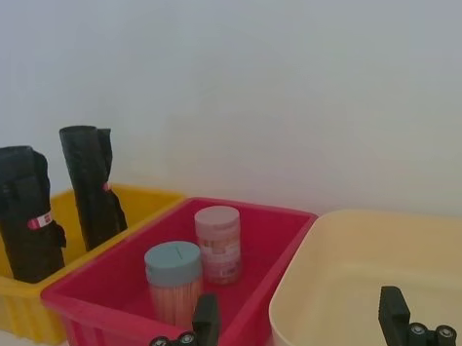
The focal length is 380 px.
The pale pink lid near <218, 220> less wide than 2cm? No
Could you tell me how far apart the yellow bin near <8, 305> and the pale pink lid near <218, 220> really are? 20.4cm
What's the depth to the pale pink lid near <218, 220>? 40.7cm
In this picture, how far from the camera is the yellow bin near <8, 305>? 33.8cm
